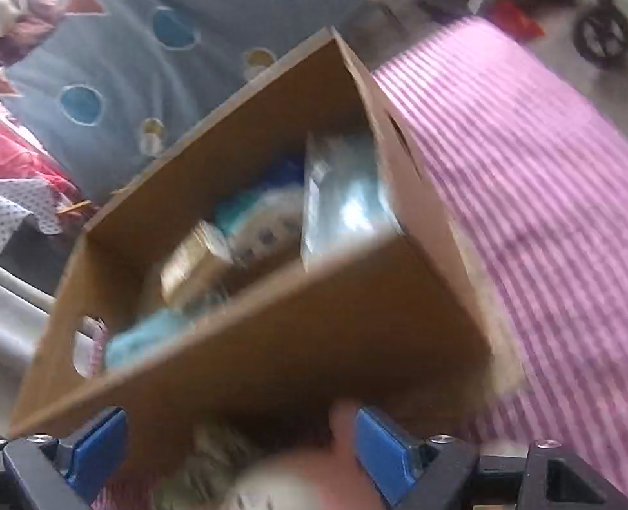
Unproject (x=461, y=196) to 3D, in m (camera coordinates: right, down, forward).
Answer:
(0.109, -0.044, 0.342)

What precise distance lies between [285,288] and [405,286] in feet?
0.171

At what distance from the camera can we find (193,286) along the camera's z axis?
1.301 ft

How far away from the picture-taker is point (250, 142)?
451mm

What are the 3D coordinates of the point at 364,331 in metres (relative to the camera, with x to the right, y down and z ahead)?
(0.025, 0.036, 0.230)

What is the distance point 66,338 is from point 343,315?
1.091 feet

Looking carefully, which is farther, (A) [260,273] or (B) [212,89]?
(B) [212,89]

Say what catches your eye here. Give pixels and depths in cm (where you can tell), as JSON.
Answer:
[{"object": "blue cloth", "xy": [143, 337]}, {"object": "pink striped cloth", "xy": [600, 261], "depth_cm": 24.3}, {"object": "gold tissue pack", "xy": [195, 263], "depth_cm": 39.9}, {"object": "box", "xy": [279, 337], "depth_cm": 22.9}]

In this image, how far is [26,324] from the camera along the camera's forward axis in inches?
44.93

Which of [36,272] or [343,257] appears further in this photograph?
[36,272]

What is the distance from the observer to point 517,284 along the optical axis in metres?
0.271

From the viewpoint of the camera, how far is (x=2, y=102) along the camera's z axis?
1.694 m

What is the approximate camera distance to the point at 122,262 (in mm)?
540

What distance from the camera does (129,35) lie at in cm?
156.8

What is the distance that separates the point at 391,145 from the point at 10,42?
1389mm

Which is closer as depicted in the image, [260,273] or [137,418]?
[137,418]

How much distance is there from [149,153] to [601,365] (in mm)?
1958

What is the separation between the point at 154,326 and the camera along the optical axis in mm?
433
